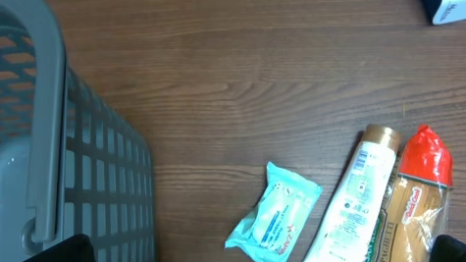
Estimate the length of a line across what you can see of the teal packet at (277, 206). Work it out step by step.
Real span ≈ 12.2 cm
Edge pixels: (252, 258), (295, 173)
Span in pixels = √((295 − 252)² + (258 − 173)²) = 95 px
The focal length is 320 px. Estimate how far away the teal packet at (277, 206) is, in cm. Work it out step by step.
Distance from the camera = focal length × real span ÷ span in pixels = 320 × 12.2 ÷ 95 = 41.1 cm
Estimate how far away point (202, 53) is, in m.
0.489
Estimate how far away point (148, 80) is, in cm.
48.6
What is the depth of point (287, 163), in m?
0.446
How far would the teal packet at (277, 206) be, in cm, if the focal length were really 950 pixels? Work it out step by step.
Distance from the camera = focal length × real span ÷ span in pixels = 950 × 12.2 ÷ 95 = 122.0 cm
